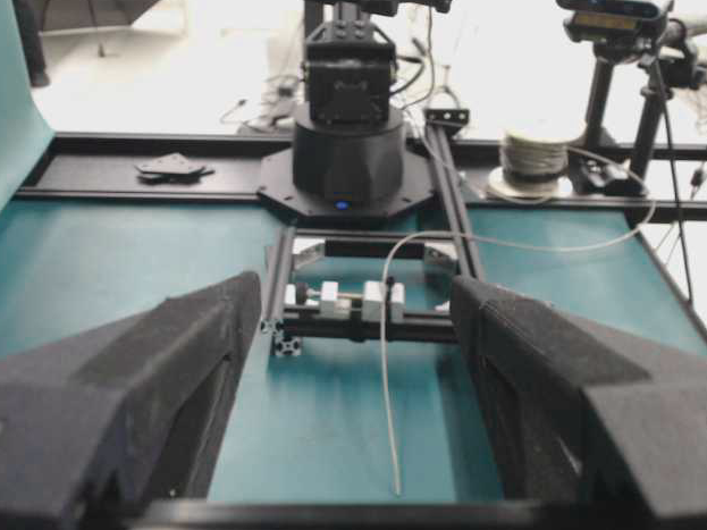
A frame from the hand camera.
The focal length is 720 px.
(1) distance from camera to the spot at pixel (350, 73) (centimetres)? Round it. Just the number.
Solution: 75
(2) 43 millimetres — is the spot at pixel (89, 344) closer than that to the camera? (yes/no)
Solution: no
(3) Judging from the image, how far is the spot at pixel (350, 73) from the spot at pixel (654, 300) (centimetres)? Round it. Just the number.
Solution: 38
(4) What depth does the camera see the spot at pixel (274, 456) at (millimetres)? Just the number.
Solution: 499
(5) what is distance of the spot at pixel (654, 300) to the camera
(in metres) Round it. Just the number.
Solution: 0.68
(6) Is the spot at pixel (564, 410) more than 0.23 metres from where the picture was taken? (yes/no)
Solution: no
